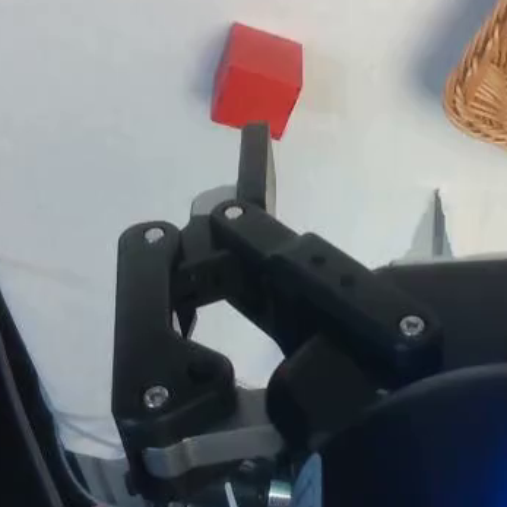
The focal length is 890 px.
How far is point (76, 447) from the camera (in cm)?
95.2
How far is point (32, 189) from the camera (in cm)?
69.9
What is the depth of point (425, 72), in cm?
62.6
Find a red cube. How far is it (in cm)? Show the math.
Position in the image: (260, 75)
Edges: (218, 70), (297, 94)
Apparent size = sqrt((297 - 218)**2 + (94 - 70)**2) = 83 px
Actual size ~ 5.4 cm
Depth = focal length * actual size / apparent size = 890 * 5.4 / 83 = 57.9 cm
